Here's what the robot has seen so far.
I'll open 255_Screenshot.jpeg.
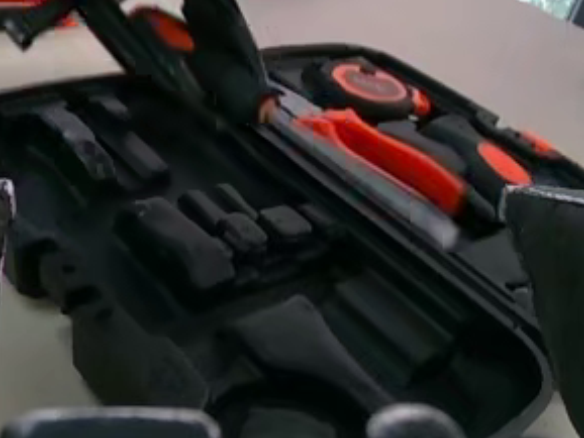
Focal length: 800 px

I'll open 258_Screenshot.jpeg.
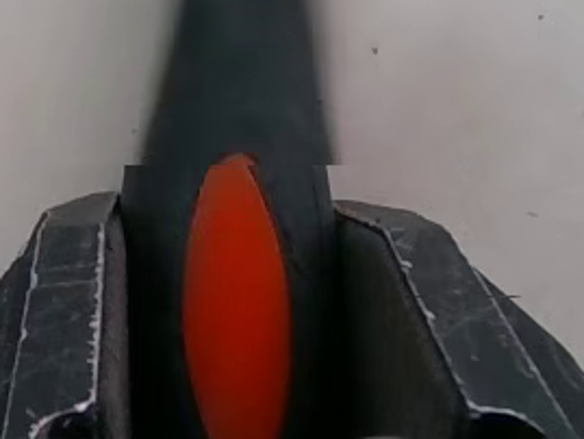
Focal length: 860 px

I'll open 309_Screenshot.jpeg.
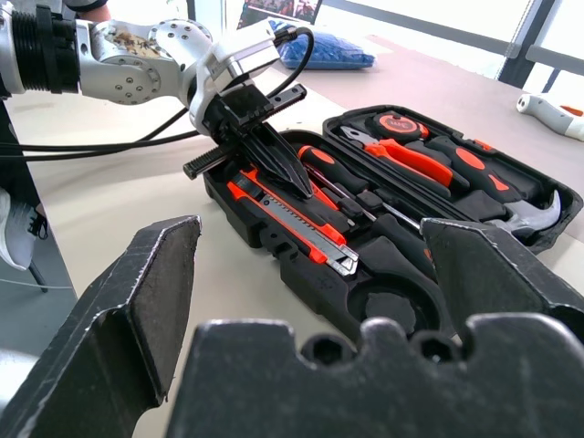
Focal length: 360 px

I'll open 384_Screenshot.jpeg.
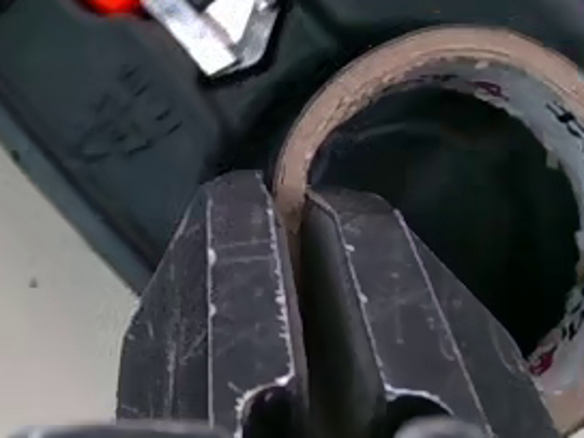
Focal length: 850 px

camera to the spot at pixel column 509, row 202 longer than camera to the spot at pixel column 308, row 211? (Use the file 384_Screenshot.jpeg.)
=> Yes
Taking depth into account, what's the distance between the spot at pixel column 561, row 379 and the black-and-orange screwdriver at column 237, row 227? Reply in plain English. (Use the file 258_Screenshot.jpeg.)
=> It's about 3.5 centimeters.
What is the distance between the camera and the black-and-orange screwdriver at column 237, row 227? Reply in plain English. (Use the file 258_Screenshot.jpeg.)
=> The depth is 9.0 centimeters.
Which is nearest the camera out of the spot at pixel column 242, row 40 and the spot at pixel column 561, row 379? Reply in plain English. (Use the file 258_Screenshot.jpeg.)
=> The spot at pixel column 561, row 379, by the look of it.
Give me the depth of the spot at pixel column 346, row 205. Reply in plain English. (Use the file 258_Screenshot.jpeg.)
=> Around 9.8 centimeters.
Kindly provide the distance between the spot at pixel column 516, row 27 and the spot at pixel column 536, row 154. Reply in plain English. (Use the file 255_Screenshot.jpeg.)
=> The distance is about 31.5 centimeters.
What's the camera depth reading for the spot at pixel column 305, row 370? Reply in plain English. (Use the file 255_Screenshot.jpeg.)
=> The depth is 25.5 centimeters.
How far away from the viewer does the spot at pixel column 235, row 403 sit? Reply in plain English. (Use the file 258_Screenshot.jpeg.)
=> The spot at pixel column 235, row 403 sits about 8.5 centimeters away.
